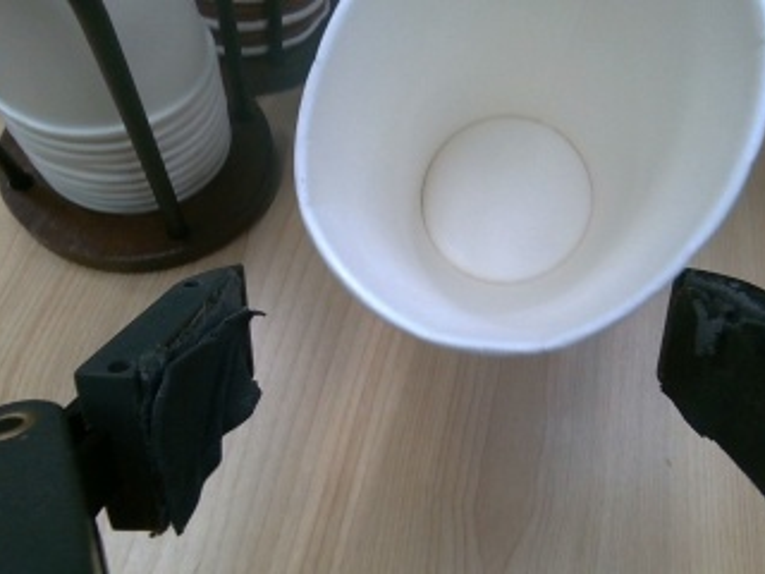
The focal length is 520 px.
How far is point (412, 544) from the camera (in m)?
0.176
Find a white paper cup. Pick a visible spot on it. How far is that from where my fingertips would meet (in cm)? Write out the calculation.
Where the fingertips would meet: pixel (448, 321), depth ≈ 11.4 cm
White paper cup: pixel (531, 180), depth ≈ 14.0 cm
Forward = object depth − fingertip depth = 14.0 − 11.4 = 2.6 cm
Right of the fingertips ≈ 2.5 cm
Down from the fingertips ≈ -3.6 cm
Total distance = √(forward² + right² + down²) = √(2.6² + 2.5² + (-3.6)²) = 5.1 cm
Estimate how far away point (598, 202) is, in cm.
13.2
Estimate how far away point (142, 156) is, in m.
0.156
